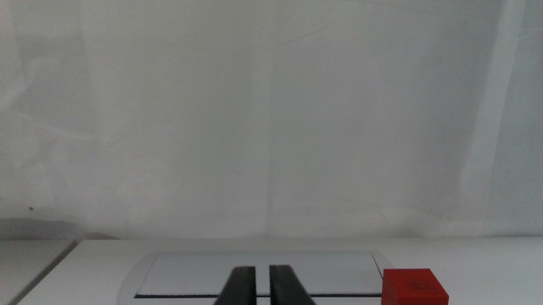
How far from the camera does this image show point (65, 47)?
478mm

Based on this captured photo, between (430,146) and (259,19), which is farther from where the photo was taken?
(430,146)

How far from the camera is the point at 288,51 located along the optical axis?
1.545 feet

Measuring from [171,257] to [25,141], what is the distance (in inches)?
10.16

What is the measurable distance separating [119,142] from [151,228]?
0.14 meters

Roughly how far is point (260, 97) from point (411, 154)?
22.0cm

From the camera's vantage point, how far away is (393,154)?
0.53 m

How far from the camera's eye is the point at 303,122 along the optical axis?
503mm

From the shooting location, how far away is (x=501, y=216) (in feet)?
1.85

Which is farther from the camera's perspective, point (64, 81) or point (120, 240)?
point (120, 240)

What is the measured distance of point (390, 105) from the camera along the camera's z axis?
497 mm

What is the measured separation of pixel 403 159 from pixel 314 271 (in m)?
0.20

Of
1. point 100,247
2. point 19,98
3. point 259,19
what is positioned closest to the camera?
point 259,19

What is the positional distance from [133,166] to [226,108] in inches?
6.35

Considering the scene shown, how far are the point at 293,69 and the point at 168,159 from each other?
21.3cm

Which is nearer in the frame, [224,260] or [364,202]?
[224,260]

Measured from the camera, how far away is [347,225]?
1.855 ft

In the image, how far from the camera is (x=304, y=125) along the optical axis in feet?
1.66

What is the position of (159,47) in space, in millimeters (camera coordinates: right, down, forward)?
(-143, -132, 477)

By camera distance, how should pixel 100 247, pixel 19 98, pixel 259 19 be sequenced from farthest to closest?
pixel 100 247 > pixel 19 98 > pixel 259 19

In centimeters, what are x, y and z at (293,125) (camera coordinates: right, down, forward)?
(2.3, -3.8, 50.6)

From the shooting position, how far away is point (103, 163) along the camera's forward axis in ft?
1.78

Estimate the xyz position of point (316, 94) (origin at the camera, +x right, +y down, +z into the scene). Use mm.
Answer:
(52, -76, 486)
